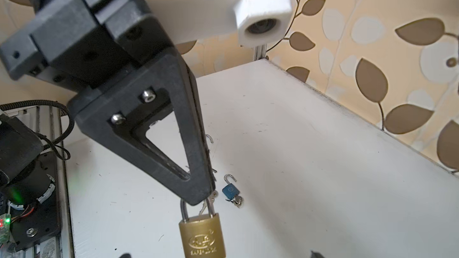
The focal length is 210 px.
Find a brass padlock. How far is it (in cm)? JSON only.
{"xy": [202, 241], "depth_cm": 12.6}
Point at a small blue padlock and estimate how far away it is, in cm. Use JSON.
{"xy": [230, 190], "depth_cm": 40.9}
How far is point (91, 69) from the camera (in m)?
0.11
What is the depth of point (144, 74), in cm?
11.2
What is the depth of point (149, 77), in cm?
11.3
